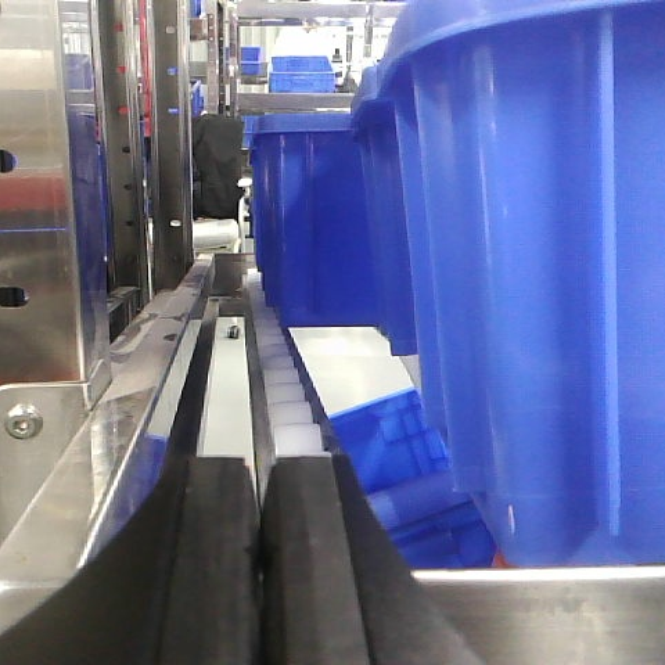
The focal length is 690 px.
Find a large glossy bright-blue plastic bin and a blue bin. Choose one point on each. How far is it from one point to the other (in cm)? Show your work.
Large glossy bright-blue plastic bin: pixel (561, 111), depth ~ 18.0 cm
Blue bin: pixel (309, 201), depth ~ 53.4 cm
Offset in the image plane ~ 4.0 cm
Depth offset = 53.4 - 18.0 = 35.4 cm
Straight-line distance = sqrt(offset in the image plane**2 + depth offset**2) = sqrt(4.0**2 + 35.4**2) = 35.6 cm
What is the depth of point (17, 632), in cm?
6.9
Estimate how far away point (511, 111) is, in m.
0.183
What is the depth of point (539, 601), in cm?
20.7
